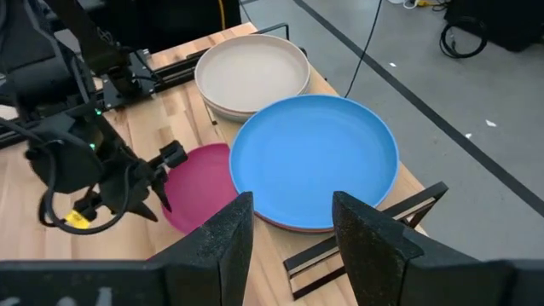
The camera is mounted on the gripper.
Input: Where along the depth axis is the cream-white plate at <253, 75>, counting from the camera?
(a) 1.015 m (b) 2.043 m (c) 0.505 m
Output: (c)
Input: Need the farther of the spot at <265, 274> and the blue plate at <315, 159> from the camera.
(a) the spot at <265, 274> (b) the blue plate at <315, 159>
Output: (a)
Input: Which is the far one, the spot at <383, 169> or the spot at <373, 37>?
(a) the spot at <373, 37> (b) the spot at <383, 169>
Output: (a)
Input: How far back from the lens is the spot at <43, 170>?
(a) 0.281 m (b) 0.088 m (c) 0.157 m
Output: (a)
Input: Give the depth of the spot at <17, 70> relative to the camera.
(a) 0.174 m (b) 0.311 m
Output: (b)
